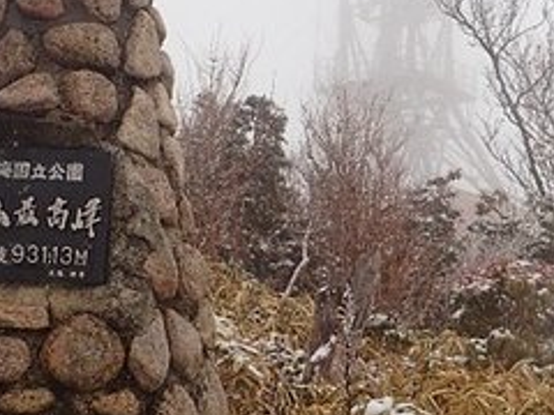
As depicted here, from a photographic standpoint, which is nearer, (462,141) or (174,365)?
(174,365)

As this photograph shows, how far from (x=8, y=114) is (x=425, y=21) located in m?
26.3

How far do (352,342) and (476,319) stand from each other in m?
2.36

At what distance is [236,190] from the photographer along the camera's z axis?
27.3ft

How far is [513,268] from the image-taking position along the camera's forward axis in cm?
652

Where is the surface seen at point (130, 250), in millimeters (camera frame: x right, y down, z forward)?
(-413, 122, 2752)

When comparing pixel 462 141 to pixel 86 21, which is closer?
pixel 86 21

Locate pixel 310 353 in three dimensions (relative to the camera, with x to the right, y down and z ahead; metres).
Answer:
(0.18, 0.78, 5.09)

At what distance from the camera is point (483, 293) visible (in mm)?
6445

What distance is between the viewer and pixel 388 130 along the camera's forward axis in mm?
11438

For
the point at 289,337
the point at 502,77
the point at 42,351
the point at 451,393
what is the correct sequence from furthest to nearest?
the point at 502,77 → the point at 289,337 → the point at 451,393 → the point at 42,351

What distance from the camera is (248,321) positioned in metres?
6.34

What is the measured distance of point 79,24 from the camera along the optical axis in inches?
112

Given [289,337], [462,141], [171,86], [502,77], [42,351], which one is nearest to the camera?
[42,351]

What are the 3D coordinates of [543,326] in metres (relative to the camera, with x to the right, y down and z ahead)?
(1.81, 0.81, 6.47)

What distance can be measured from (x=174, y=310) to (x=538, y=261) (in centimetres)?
503

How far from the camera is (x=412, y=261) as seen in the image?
22.9ft

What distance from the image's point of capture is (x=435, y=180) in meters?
8.84

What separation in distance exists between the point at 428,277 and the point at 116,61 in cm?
490

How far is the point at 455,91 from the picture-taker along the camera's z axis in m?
25.1

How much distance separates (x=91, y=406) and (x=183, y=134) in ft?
20.9

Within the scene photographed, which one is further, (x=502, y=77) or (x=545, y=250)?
(x=502, y=77)

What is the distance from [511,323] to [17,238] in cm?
443
